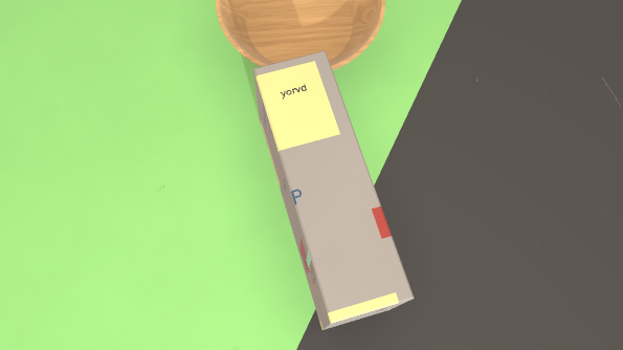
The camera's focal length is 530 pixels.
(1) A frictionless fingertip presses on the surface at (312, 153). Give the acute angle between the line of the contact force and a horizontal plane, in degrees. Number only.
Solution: 90
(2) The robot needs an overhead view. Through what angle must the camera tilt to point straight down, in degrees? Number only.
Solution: 19
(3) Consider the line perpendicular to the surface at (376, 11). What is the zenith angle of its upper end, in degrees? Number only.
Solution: 63
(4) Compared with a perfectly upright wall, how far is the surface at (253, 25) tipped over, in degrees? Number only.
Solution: 90
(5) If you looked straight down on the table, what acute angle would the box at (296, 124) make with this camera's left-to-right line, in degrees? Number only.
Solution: 73
